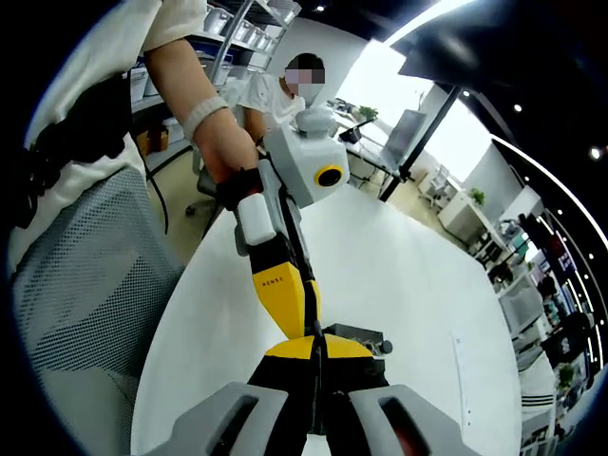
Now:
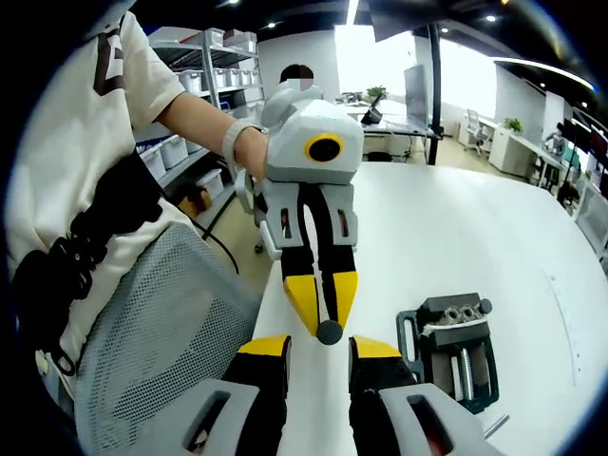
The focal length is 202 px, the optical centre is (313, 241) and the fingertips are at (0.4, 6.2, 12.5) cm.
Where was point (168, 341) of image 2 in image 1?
[88, 291]
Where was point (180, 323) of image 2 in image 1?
[103, 275]
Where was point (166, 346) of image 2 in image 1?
[85, 296]
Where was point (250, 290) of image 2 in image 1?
[172, 255]
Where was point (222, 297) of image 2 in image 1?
[147, 258]
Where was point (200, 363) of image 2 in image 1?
[113, 321]
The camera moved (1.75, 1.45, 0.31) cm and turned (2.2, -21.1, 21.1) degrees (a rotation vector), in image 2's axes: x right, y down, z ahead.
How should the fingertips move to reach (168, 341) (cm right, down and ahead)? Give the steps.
Same point in image 1: (88, 291)
Lens distortion: too large to triangulate
Depth by eye ≈ 17.1 cm
Right of the camera ≈ -17.2 cm
Down from the camera ≈ 11.8 cm
From the fingertips = (right, down, depth) − fingertips = (-17.2, 11.8, 17.1) − (0.4, 6.2, 12.5) = (-17.6, 5.6, 4.6) cm
Between the fingers? no
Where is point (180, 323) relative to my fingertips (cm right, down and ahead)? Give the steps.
Same point in image 1: (103, 275)
Lens distortion: too large to triangulate
Depth by eye ≈ 19.2 cm
Right of the camera ≈ -16.2 cm
Down from the camera ≈ 10.0 cm
From the fingertips = (right, down, depth) − fingertips = (-16.2, 10.0, 19.2) − (0.4, 6.2, 12.5) = (-16.6, 3.8, 6.7) cm
Between the fingers? no
